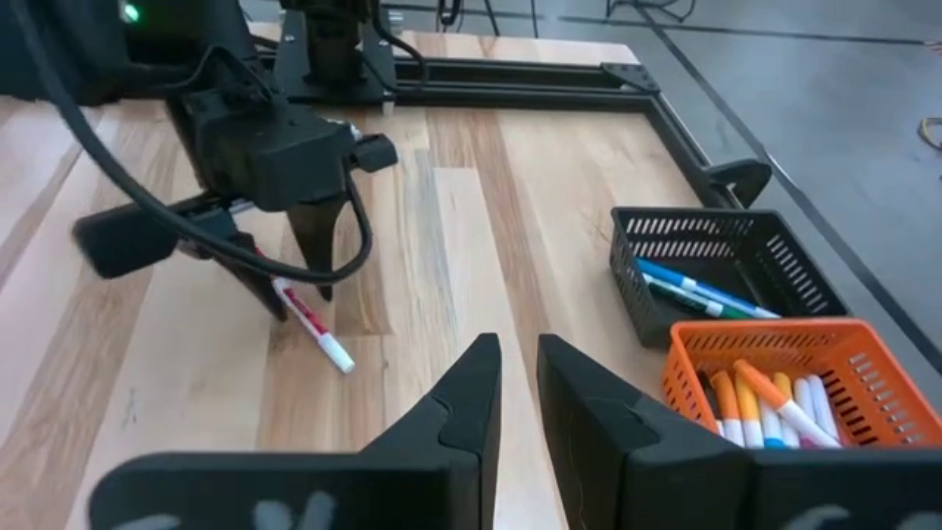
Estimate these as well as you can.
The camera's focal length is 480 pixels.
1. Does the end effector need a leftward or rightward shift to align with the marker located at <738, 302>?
Right, no doubt.
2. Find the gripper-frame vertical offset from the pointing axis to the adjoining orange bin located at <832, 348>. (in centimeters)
Move 11.9 cm down.
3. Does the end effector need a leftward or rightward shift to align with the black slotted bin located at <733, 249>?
Right, no doubt.
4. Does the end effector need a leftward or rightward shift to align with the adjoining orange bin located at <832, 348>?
Right, no doubt.
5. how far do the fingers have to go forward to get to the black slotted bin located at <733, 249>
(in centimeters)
30.7 cm or so.
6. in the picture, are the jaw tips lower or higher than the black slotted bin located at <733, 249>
The jaw tips are lower in the picture.
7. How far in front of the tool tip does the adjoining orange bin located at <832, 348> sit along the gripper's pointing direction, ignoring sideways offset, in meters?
That'd be 0.205 m.
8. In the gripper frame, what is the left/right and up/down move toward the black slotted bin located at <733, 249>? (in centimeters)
Shift 22.2 cm right and 7.8 cm down.
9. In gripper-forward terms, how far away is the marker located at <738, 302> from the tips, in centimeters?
Roughly 25.1 cm.
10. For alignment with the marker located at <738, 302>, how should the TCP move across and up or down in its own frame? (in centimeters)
Move the gripper 20.2 cm right and 10.4 cm down.
